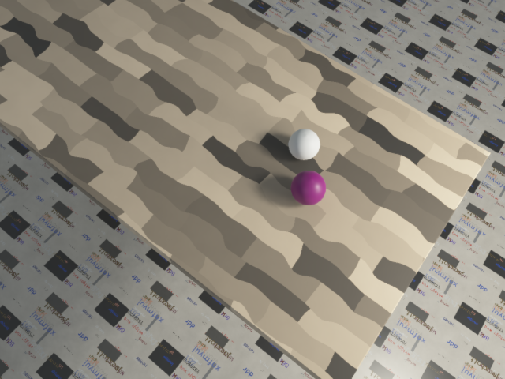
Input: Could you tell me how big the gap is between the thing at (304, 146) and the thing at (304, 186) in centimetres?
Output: 3.7
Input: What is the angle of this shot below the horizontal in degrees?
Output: 63
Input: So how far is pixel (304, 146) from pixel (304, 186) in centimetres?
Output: 9.8
